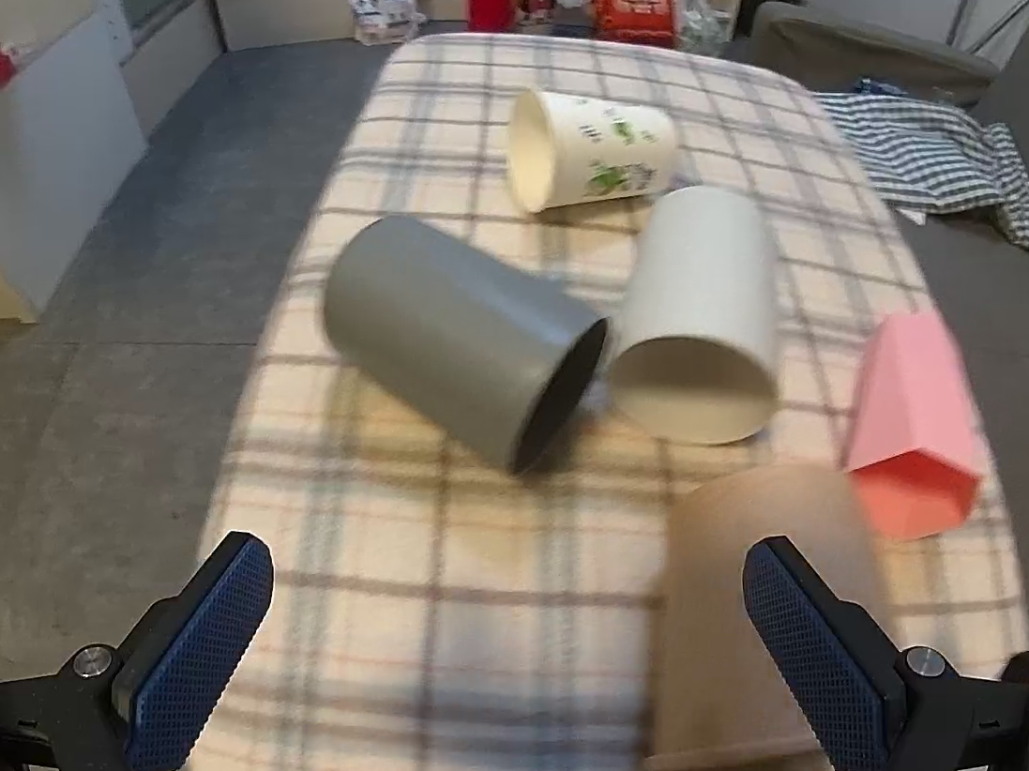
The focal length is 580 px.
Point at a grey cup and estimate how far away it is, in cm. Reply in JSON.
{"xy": [482, 345], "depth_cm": 19.1}
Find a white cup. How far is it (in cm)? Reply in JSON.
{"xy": [571, 150], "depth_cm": 27.7}
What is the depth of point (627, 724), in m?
0.178
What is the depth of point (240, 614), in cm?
8.9
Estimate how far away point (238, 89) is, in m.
1.408
